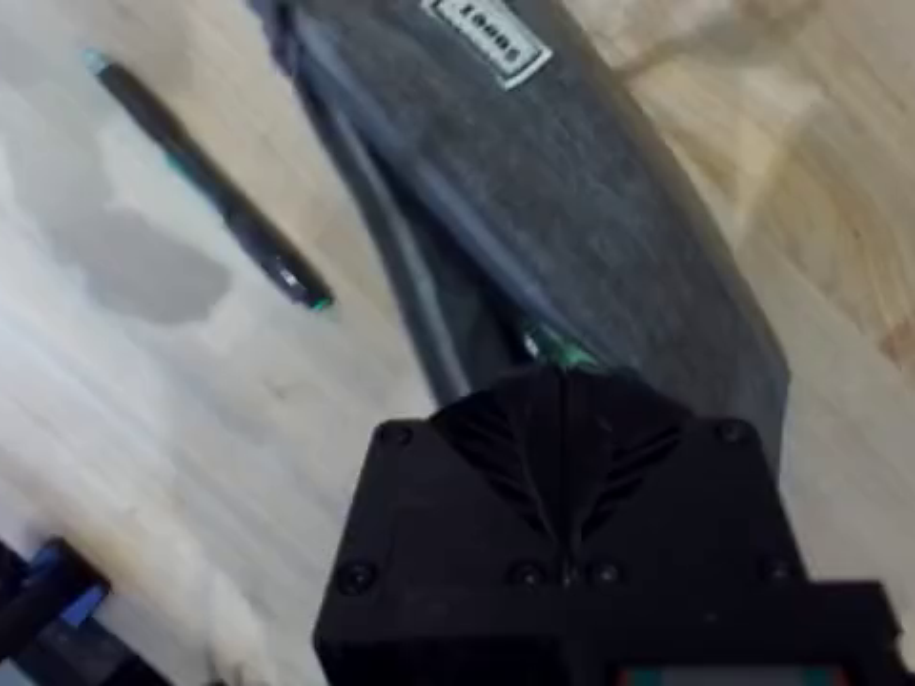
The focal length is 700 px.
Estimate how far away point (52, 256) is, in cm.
33.9
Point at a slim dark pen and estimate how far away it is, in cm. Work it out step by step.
Location: (265, 244)
Opposite edges: (91, 50), (323, 308)
Size in pixels = √((323 − 91)² + (308 − 50)²) = 347 px
Actual size ≈ 14.5 cm
Depth = focal length × actual size / size in pixels = 700 × 14.5 / 347 = 29.3 cm
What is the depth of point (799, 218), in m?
0.248
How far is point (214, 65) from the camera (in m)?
0.283
